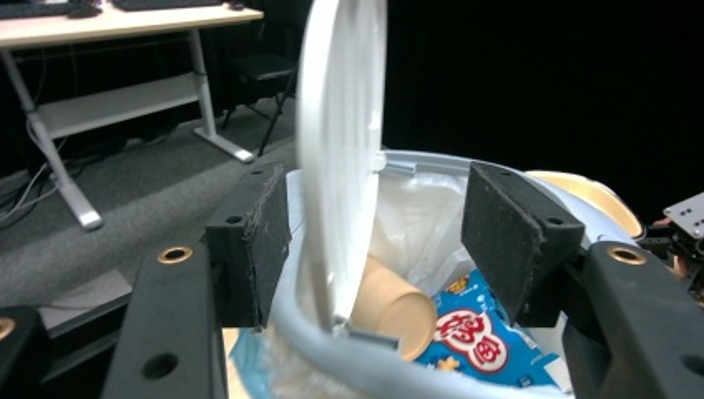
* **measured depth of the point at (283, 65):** 2068 millimetres
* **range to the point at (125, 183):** 1767 millimetres
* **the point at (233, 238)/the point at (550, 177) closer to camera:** the point at (233, 238)
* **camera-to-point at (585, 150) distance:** 927 millimetres
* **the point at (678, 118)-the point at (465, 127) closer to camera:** the point at (678, 118)
